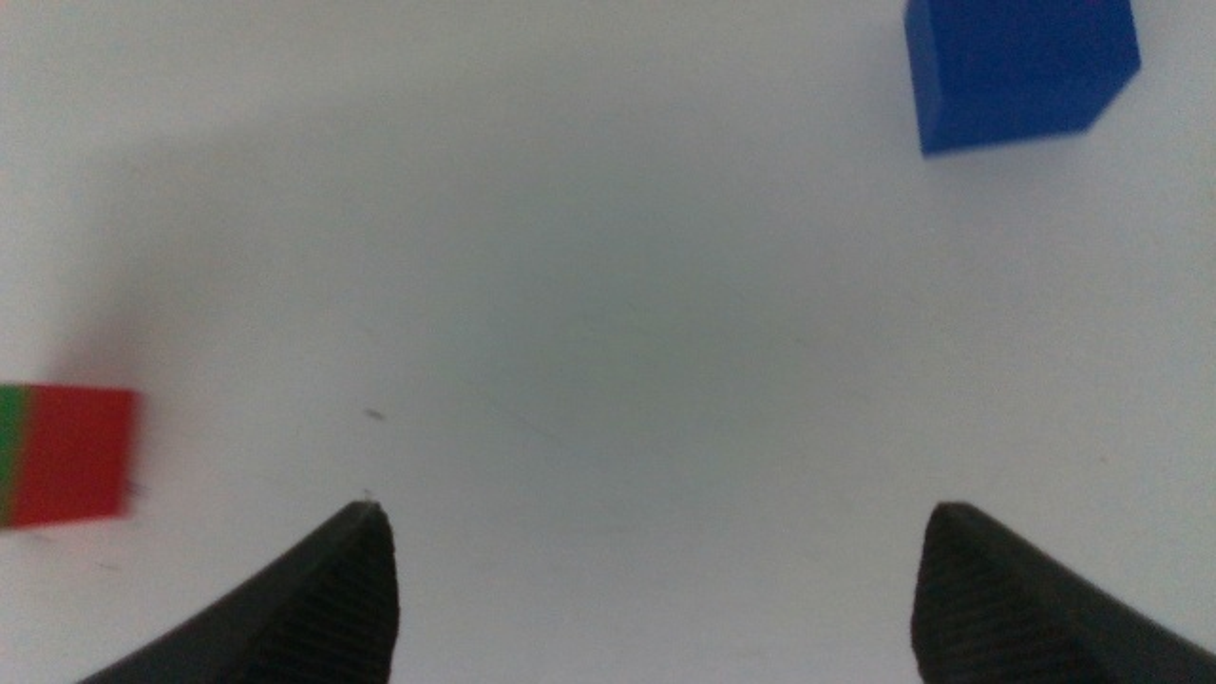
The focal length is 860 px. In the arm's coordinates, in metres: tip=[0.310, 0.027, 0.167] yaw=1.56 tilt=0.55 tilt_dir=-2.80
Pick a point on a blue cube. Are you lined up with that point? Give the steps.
Blue cube: at (1023, 63)
Spot straight below the gripper: (733, 525)
Offset right in the image ≈ 0.083 m
Offset up in the image ≈ 0.124 m
Image right, in the arm's axes = (cos(yaw), sin(yaw)) = (cos(1.56), sin(1.56)) = (0.011, 1.000)
Image up, in the arm's axes = (-sin(yaw), cos(yaw)) = (-1.000, 0.011)
Move = offset right × image right + offset up × image up = 0.083 × (0.011, 1.000) + 0.124 × (-1.000, 0.011) = (-0.123, 0.084) m
Target = tip + move = (0.310, 0.027) + (-0.123, 0.084) = (0.187, 0.111) m
Length of the move = √((-0.123)² + 0.084²) = 0.149 m
Lined up (within 0.02 m)? 0.149 ≥ 0.02, so no
